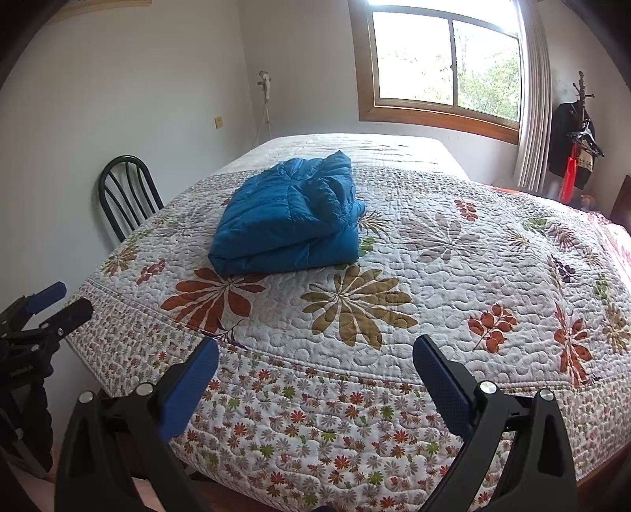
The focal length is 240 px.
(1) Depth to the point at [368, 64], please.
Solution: About 138.6 centimetres.
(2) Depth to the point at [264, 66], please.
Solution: About 149.7 centimetres.
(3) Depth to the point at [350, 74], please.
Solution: About 146.4 centimetres.
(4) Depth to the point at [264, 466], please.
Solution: About 16.1 centimetres.
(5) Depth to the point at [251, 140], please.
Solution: About 193.9 centimetres.
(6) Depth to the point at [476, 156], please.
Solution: About 156.3 centimetres.
